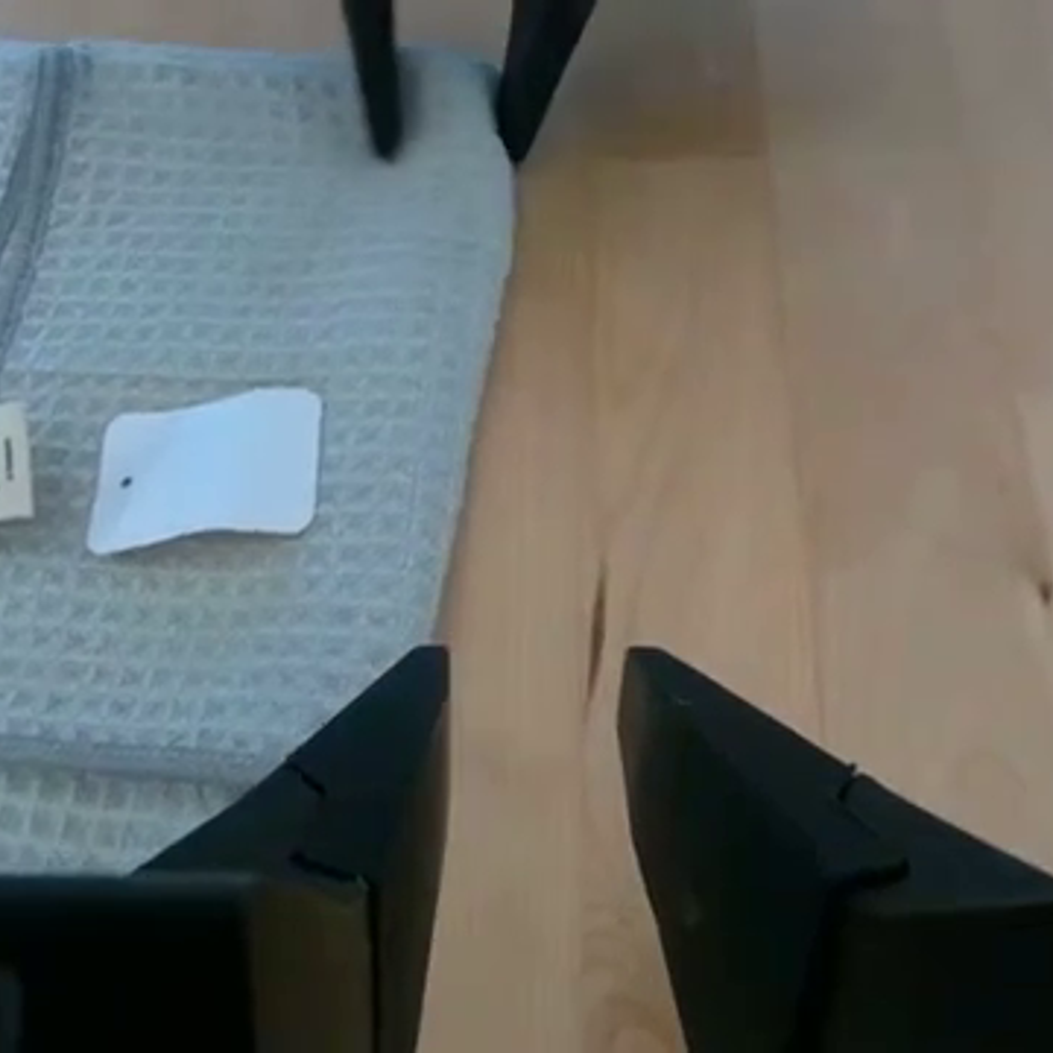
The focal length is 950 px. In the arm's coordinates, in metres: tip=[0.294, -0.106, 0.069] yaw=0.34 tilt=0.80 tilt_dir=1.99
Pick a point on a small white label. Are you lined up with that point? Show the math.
Small white label: pixel (212, 466)
Where the gripper would land if it went straight down: (537, 814)
Offset right in the image ~ -0.070 m
Offset up in the image ~ 0.077 m
Image right, in the arm's axes = (cos(yaw), sin(yaw)) = (cos(0.34), sin(0.34)) = (0.943, 0.333)
Image up, in the arm's axes = (-sin(yaw), cos(yaw)) = (-0.333, 0.943)
Move = offset right * image right + offset up * image up = -0.070 * (0.943, 0.333) + 0.077 * (-0.333, 0.943) = (-0.092, 0.049) m
Goal = tip + move = (0.294, -0.106) + (-0.092, 0.049) = (0.202, -0.057) m
Distance to move = sqrt((-0.092)**2 + 0.049**2) = 0.104 m
Lined up (within 0.02 m)? 0.104 >= 0.02, so no
